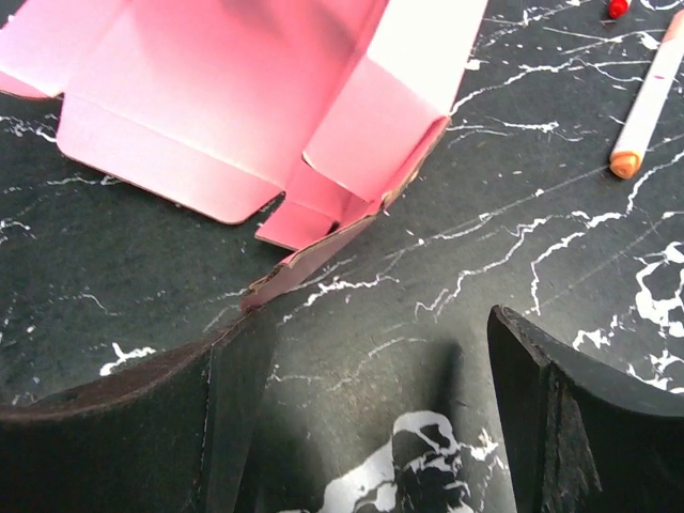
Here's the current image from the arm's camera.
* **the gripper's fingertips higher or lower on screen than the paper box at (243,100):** lower
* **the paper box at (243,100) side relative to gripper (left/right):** left
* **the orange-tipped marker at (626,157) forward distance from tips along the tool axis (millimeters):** 81
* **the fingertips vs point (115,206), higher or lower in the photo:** lower
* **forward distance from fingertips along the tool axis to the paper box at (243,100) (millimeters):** 79
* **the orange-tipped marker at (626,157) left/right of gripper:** right
